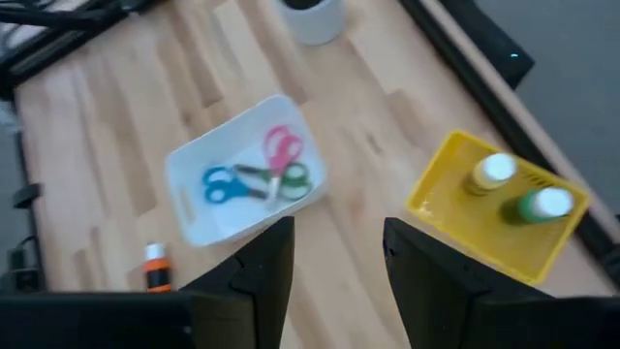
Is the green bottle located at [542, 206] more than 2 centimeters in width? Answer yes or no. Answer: yes
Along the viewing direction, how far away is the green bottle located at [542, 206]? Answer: 29.1 centimeters.
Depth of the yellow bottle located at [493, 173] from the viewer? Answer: Approximately 30.7 centimeters.
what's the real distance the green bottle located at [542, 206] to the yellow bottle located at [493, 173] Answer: I get 5.1 centimeters.
